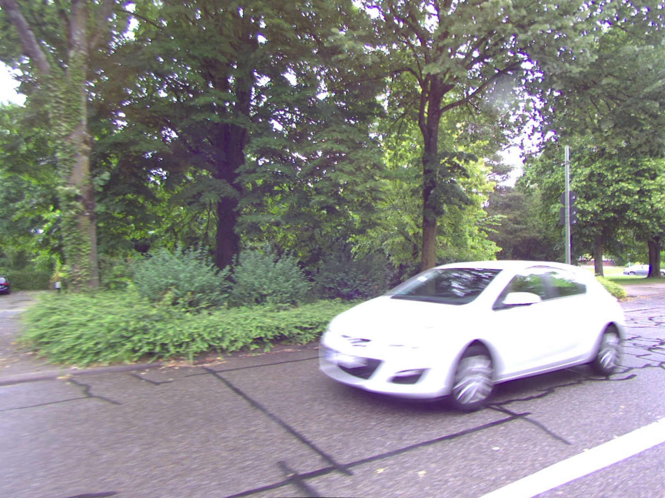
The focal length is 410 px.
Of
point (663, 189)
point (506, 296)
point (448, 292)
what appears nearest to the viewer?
point (506, 296)

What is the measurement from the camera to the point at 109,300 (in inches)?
262

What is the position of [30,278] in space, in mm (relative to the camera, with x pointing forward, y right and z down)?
(40220, -30351, 2820)

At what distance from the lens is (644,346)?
6930 millimetres

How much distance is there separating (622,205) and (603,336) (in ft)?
80.1

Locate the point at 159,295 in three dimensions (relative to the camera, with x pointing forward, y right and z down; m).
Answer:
(7.04, -3.03, 0.78)

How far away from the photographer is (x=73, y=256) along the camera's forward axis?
6.92 m

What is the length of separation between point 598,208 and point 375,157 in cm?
2309

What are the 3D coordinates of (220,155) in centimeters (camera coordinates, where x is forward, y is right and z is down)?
(1105, -306, -244)

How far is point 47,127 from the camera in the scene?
22.1 feet

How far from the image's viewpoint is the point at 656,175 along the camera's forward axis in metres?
24.6

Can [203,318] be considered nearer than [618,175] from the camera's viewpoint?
Yes

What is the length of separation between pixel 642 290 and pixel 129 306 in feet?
77.1

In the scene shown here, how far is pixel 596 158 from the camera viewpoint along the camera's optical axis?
26.0 meters

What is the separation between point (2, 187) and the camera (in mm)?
35502

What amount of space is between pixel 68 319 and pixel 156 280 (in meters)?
1.45

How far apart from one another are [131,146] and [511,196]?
37.1 m

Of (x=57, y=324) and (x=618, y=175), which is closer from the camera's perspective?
(x=57, y=324)

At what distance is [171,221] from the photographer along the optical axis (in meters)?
16.9

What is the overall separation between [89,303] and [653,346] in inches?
367

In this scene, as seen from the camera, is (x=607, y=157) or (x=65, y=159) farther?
(x=607, y=157)

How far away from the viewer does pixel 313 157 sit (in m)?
8.97

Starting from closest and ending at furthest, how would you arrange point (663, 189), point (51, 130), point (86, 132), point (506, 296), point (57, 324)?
point (506, 296)
point (57, 324)
point (51, 130)
point (86, 132)
point (663, 189)
